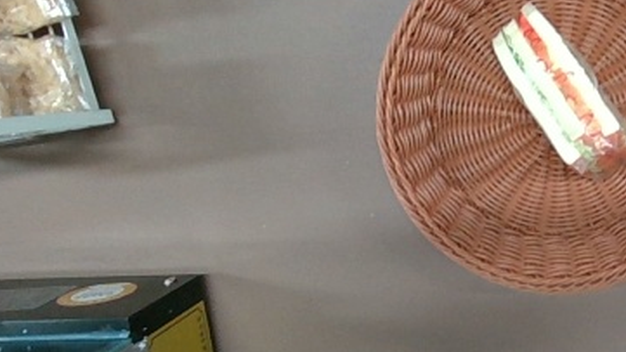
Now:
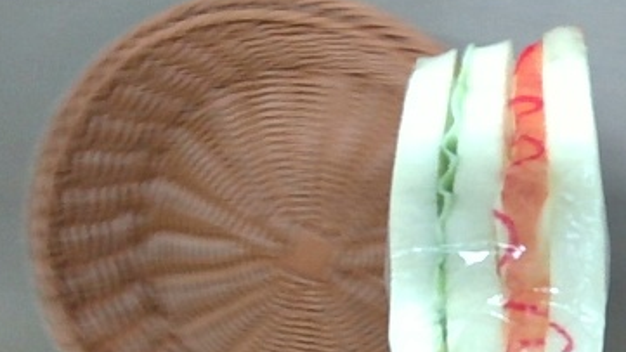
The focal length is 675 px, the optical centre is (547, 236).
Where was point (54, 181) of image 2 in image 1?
[390, 99]
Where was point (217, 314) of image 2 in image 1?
[495, 178]
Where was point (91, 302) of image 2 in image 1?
[422, 180]
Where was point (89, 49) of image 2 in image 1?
[373, 15]
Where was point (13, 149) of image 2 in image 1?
[333, 99]
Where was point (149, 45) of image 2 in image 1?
out of view
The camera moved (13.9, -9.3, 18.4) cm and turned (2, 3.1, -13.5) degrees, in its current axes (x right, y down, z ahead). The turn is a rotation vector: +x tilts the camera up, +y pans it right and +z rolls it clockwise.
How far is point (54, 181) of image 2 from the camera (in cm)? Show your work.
In image 1: (390, 99)
Lens distortion: small
With the camera's turn undone = (390, 99) rotated by (-2, -3.1, 13.5) degrees = (387, 84)
Disparity in x = 387 - 54 = 333 px
Pixels from centre = 387 - 547 = -160 px
Depth = (focal length * move right - pixels from centre * move ahead) / disparity = (675 * 13.9 - (-160) * 18.4) / 333 = (9382.5 - (-2944)) / 333 = 12326.5 / 333 = 37.0 cm
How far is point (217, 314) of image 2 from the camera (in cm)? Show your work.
In image 1: (495, 178)
Lens distortion: small
With the camera's turn undone = (495, 178) rotated by (-2, -3.1, 13.5) degrees = (471, 186)
Disparity in x = 471 - 217 = 254 px
Pixels from centre = 471 - 547 = -76 px
Depth = (focal length * move right - pixels from centre * move ahead) / disparity = (675 * 13.9 - (-76) * 18.4) / 254 = (9382.5 - (-1398.4)) / 254 = 10780.9 / 254 = 42.4 cm
